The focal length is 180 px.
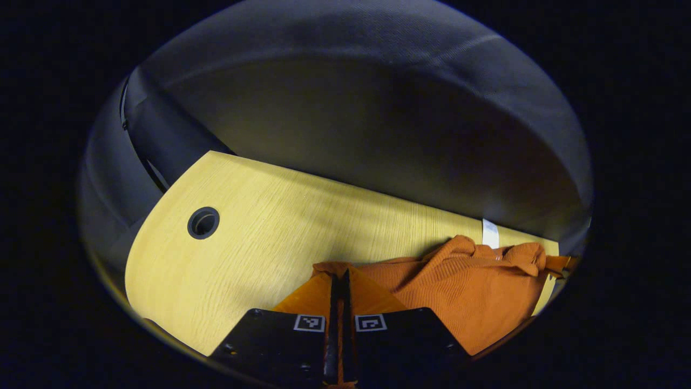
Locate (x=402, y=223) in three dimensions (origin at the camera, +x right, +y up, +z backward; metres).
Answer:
(0.073, -0.037, -0.202)

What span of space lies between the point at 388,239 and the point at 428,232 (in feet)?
0.187

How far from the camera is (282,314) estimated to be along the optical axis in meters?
0.066

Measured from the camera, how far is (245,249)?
0.549ft

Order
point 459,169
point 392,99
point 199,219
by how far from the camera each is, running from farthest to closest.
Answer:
point 199,219, point 459,169, point 392,99

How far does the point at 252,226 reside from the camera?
0.608 ft

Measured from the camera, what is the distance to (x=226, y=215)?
0.189m

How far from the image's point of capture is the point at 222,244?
166 mm

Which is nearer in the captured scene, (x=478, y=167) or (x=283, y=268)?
(x=478, y=167)

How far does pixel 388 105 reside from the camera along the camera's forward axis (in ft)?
0.315

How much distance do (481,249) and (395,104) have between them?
0.710 ft

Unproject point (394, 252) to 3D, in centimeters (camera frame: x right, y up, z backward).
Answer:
(5.8, -7.1, -18.0)

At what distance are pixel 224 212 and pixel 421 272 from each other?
0.249m

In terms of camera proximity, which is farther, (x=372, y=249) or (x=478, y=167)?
(x=372, y=249)

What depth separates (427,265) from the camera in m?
0.149

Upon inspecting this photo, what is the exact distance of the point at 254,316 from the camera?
5.9 centimetres

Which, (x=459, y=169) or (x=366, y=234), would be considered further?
(x=366, y=234)

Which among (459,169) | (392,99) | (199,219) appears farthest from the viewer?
(199,219)

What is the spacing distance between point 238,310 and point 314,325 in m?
0.136

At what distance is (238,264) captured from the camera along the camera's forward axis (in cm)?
15.6

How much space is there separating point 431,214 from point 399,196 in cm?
5.3

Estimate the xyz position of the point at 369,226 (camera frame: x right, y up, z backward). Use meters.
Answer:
(0.030, -0.039, -0.197)

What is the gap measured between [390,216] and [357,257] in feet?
0.232
